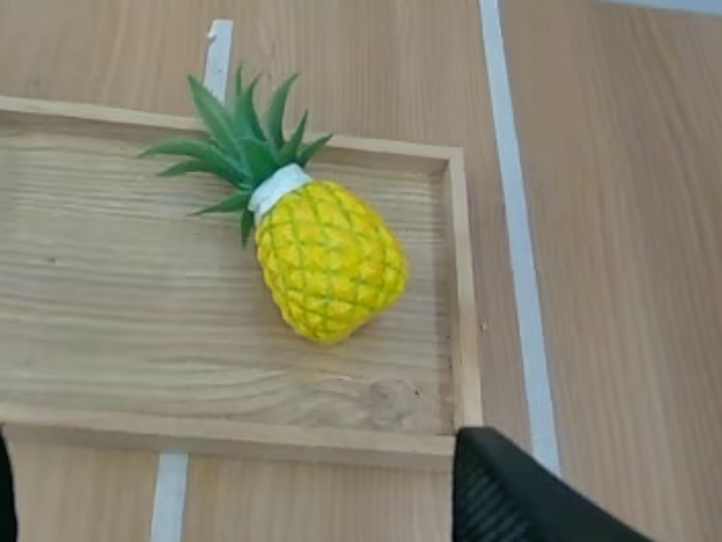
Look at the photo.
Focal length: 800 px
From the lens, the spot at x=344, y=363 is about 358mm away.
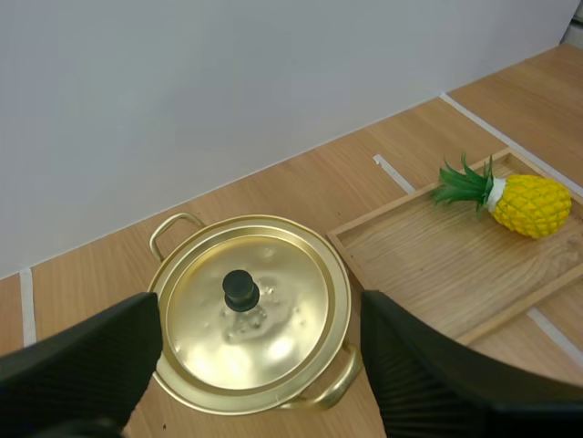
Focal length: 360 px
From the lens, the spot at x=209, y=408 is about 238mm away.
